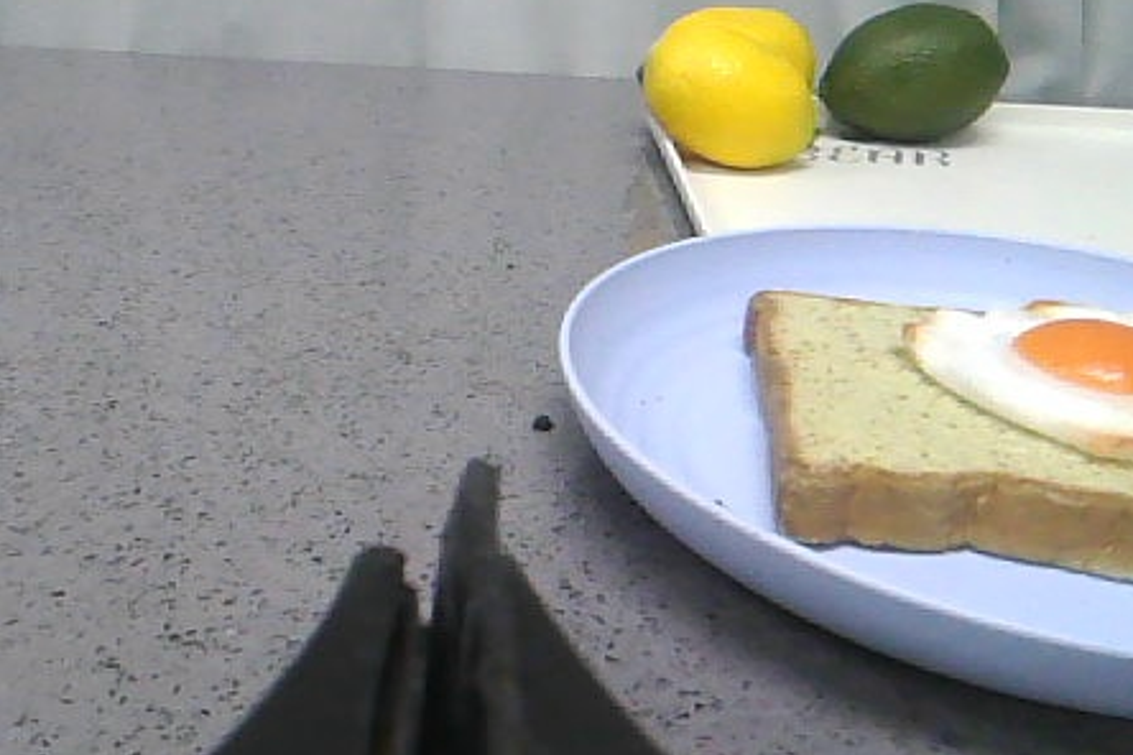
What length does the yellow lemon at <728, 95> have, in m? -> 0.081 metres
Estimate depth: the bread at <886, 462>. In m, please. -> 0.277 metres
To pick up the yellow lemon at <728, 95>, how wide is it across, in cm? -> 5.3 centimetres
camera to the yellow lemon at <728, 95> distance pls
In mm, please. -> 543 millimetres
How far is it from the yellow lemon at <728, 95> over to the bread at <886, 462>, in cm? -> 30.0 centimetres
